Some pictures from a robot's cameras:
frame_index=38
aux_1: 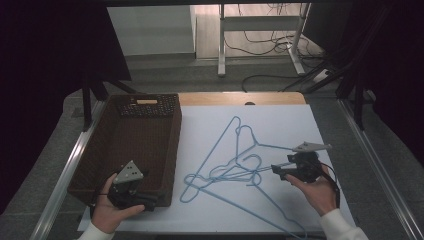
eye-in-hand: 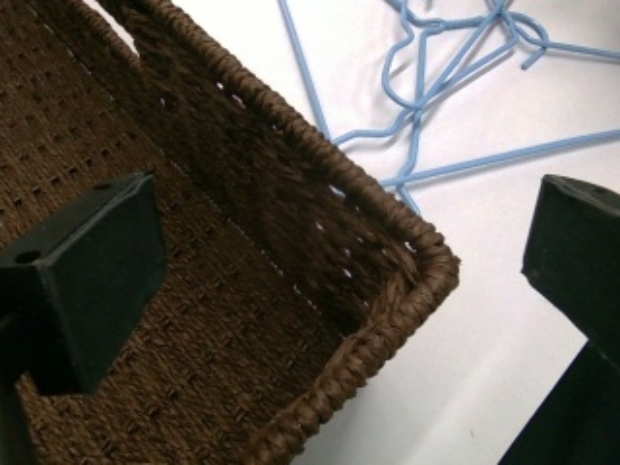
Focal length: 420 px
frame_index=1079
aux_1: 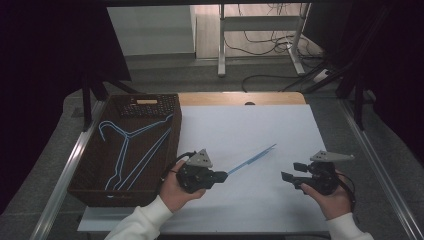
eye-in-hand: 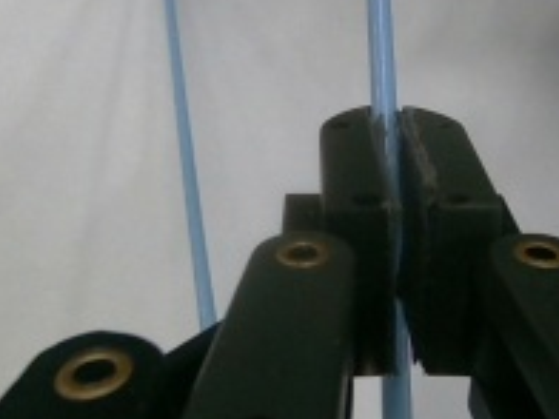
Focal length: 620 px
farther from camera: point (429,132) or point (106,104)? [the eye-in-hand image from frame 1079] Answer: point (106,104)
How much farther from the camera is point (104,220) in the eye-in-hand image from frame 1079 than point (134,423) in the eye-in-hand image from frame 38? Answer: 5.8 cm
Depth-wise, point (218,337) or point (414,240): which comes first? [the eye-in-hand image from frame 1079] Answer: point (218,337)
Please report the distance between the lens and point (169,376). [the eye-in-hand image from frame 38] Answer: 18.9 cm
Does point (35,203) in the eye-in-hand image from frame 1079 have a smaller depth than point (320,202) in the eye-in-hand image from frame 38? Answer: no
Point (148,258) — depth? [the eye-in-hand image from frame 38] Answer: 9.0 cm
